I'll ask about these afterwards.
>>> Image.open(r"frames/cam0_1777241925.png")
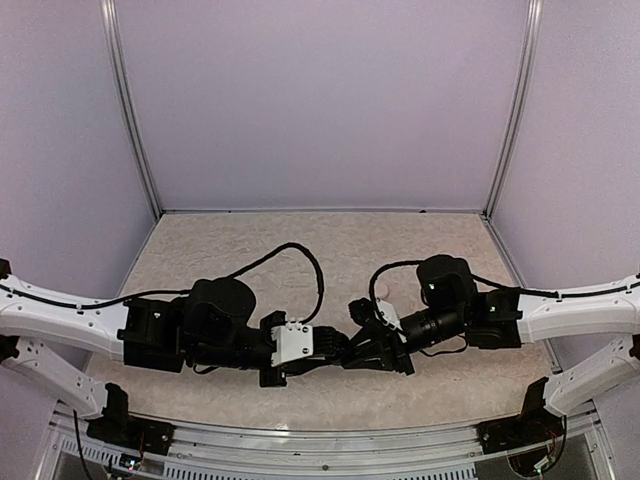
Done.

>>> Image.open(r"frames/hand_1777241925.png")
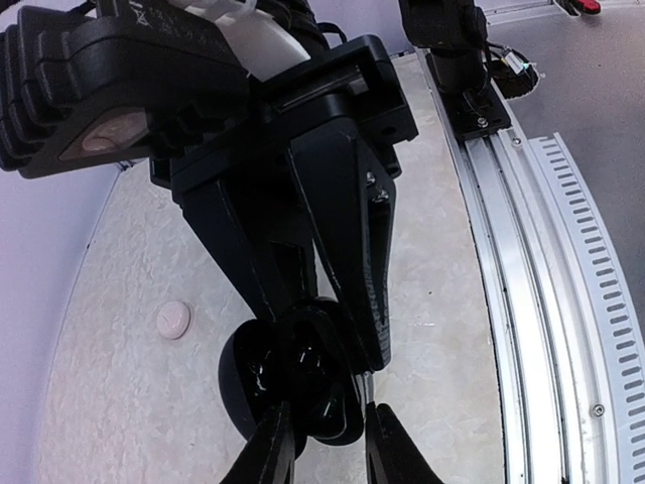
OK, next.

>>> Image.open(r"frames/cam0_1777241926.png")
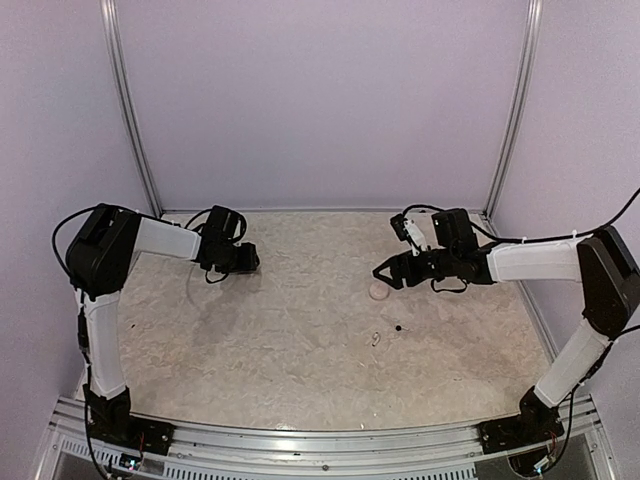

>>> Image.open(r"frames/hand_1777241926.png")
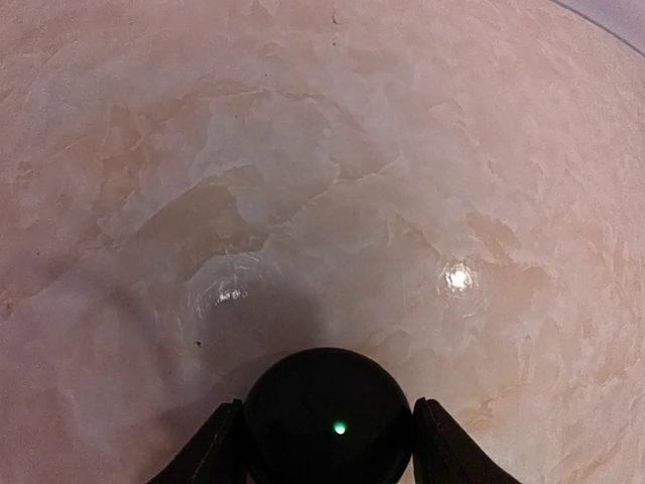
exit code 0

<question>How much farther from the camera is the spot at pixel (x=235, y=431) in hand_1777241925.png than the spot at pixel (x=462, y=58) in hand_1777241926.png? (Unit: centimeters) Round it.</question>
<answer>15</answer>
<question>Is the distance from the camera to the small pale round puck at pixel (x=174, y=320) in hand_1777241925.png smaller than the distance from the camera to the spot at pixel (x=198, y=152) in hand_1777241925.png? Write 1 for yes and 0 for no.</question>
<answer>0</answer>
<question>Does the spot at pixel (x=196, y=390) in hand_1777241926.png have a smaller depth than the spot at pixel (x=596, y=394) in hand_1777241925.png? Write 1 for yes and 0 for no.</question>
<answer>1</answer>
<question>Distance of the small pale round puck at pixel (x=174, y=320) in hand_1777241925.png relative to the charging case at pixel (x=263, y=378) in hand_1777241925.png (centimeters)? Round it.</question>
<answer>34</answer>
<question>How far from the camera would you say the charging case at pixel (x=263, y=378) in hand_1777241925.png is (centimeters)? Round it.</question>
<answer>10</answer>
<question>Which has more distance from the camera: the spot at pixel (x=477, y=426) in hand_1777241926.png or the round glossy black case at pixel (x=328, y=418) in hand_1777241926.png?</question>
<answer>spot at pixel (x=477, y=426) in hand_1777241926.png</answer>
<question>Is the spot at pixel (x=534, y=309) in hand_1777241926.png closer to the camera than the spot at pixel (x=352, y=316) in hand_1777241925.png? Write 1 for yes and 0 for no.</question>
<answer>0</answer>
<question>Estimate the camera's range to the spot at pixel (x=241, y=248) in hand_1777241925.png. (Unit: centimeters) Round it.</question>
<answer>11</answer>
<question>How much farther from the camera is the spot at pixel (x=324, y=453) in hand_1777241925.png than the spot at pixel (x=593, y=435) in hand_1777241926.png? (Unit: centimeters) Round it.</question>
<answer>14</answer>
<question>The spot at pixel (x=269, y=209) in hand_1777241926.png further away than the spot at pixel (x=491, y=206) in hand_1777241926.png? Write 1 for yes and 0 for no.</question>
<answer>0</answer>
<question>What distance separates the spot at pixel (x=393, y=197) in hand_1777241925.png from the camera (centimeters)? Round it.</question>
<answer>14</answer>
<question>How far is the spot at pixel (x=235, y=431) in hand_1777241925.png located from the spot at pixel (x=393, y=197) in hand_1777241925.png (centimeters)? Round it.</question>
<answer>28</answer>
